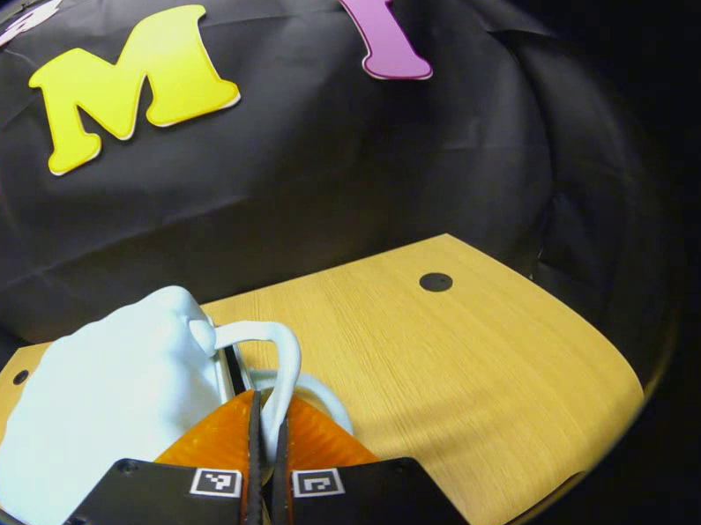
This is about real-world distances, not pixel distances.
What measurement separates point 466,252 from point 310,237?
28.7cm

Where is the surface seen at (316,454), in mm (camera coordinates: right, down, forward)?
(-7, 80, 81)

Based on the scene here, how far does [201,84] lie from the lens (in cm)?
28.3

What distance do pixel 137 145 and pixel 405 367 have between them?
48.7 centimetres

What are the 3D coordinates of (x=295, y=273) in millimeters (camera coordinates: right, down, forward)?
(-93, 22, 473)

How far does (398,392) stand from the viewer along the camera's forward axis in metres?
0.257

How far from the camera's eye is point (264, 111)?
338 millimetres

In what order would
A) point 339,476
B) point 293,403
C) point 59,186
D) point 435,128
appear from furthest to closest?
point 435,128, point 59,186, point 293,403, point 339,476

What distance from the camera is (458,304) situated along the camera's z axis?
37.2 cm

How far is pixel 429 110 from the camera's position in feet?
1.404

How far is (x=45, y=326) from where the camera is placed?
30.2cm

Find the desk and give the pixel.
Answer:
(460, 370)

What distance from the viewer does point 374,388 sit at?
26.6 centimetres

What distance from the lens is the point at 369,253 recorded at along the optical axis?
50.6 cm

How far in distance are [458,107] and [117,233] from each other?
2.171 ft

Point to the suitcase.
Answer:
(107, 406)

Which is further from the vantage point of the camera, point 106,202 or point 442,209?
point 442,209

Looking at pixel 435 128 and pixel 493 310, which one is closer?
pixel 493 310

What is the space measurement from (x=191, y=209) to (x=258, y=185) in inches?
4.24
